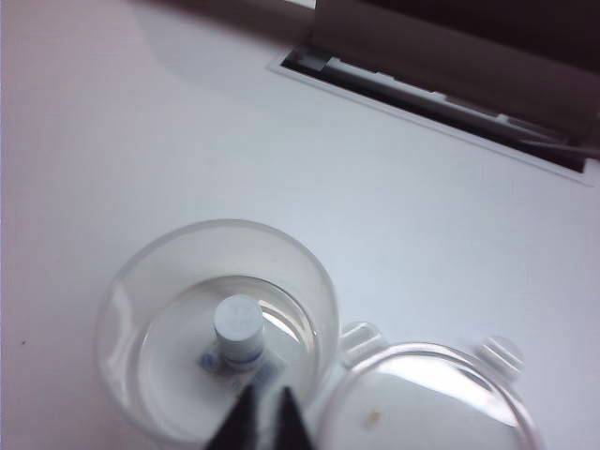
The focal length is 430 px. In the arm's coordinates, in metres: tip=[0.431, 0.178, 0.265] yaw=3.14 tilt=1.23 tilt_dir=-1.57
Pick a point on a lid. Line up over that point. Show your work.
Lid: pixel (415, 396)
Going straight down, the gripper lands: below the picture
Gap right in the picture ≈ 0.091 m
Gap up in the picture ≈ 0.071 m
Picture right, in the arm's axes = (cos(yaw), sin(yaw)) = (cos(3.14), sin(3.14)) = (-1.000, 0.002)
Picture up, in the arm's axes = (-sin(yaw), cos(yaw)) = (-0.002, -1.000)
Move = gap right × picture right + gap up × picture up = 0.091 × (-1.000, 0.002) + 0.071 × (-0.002, -1.000) = (-0.091, -0.071) m
Target = tip + move = (0.431, 0.178) + (-0.091, -0.071) = (0.340, 0.107) m
Length of the move = √((-0.091)² + (-0.071)²) = 0.115 m
Lined up already (within 0.02 m)? 0.115 ≥ 0.02, so no
